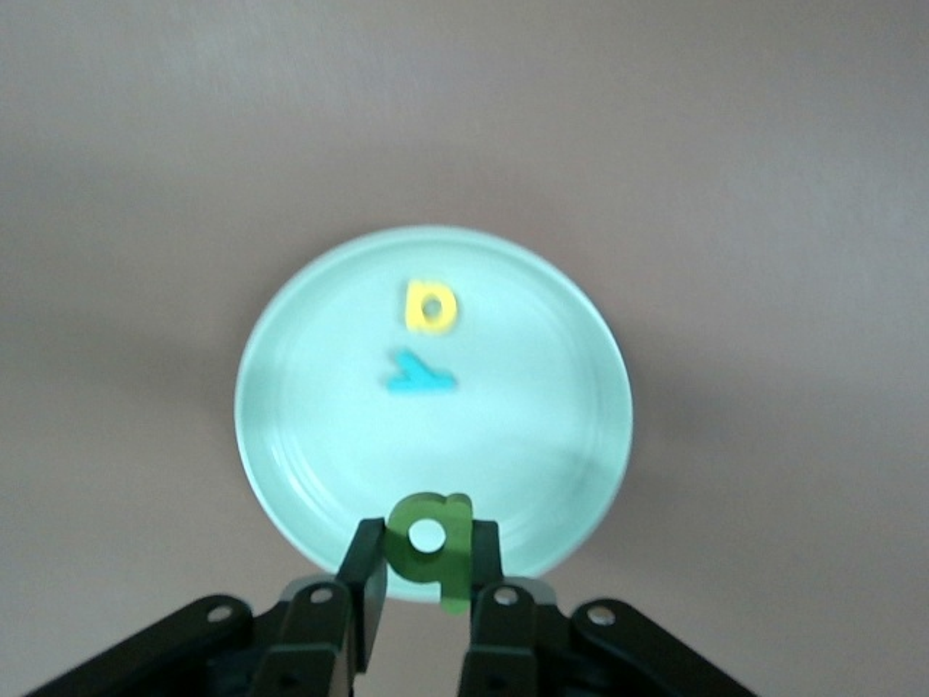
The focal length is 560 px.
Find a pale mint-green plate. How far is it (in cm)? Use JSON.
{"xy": [527, 429], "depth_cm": 30.4}
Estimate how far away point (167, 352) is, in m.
0.297
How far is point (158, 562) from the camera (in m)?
0.330
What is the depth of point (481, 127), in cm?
27.0
